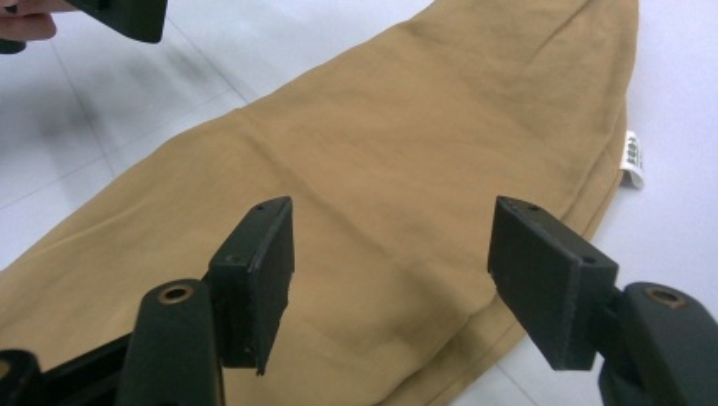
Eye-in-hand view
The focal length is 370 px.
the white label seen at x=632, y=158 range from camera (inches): 6.9
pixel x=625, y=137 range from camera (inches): 7.2
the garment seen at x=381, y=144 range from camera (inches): 7.5
